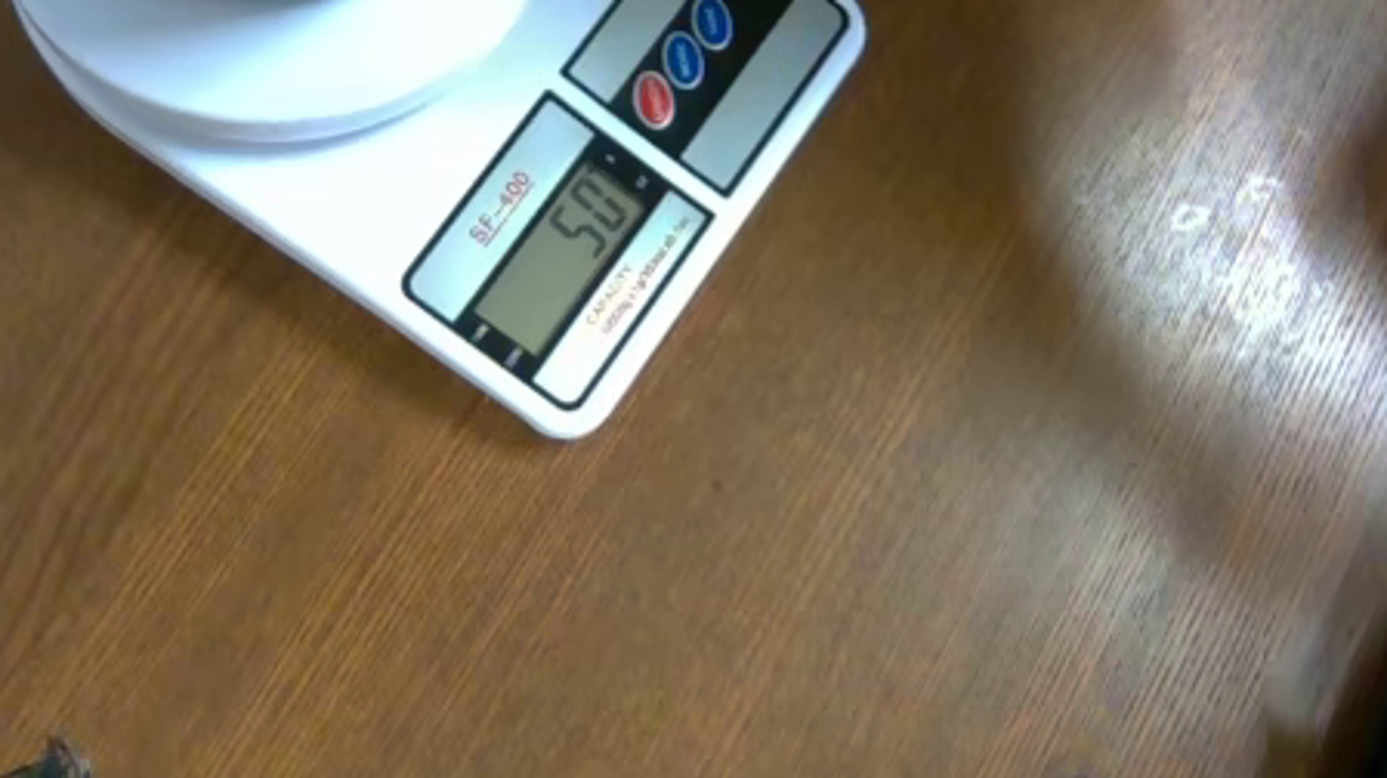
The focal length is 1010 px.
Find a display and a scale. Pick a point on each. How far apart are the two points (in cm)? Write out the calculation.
Display: at (579, 233), depth ≈ 26.4 cm
Scale: at (495, 125), depth ≈ 26.3 cm
Offset in the image plane ≈ 3.6 cm
Depth offset = 26.4 − 26.3 = 0.1 cm
Distance = √(offset in the image plane² + depth offset²) = √(3.6² + 0.1²) = 3.6 cm
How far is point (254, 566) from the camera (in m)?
0.264
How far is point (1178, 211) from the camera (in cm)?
29.7
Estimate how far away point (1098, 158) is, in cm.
29.8
